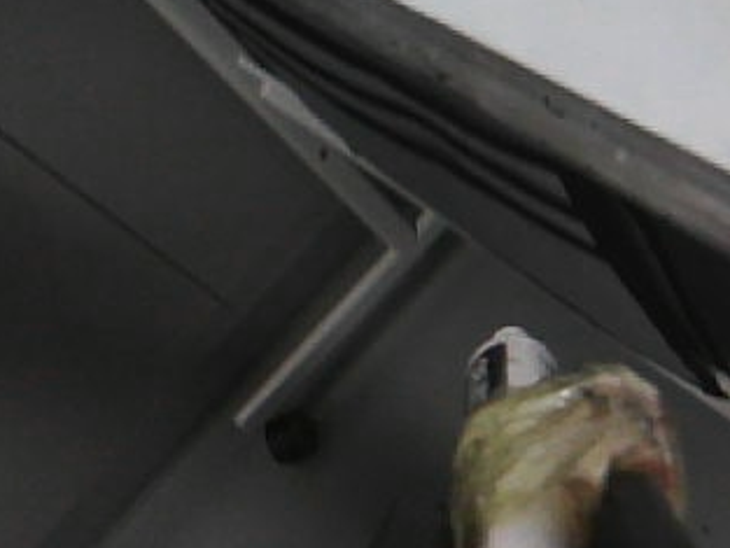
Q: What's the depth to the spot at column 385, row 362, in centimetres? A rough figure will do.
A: Depth: 144 cm.
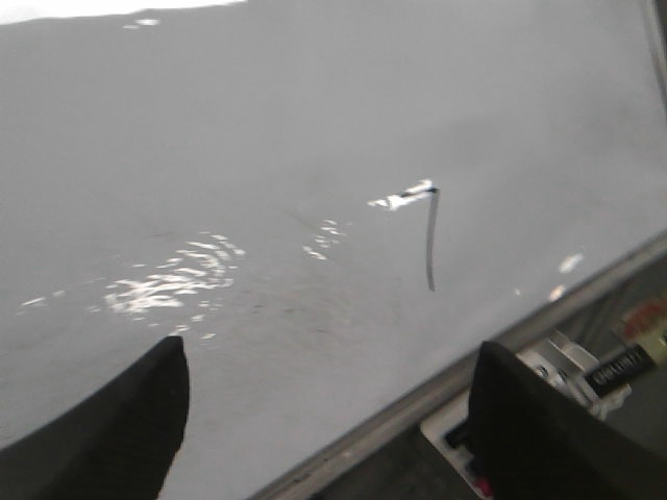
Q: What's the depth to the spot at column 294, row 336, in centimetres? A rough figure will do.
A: Depth: 27 cm.
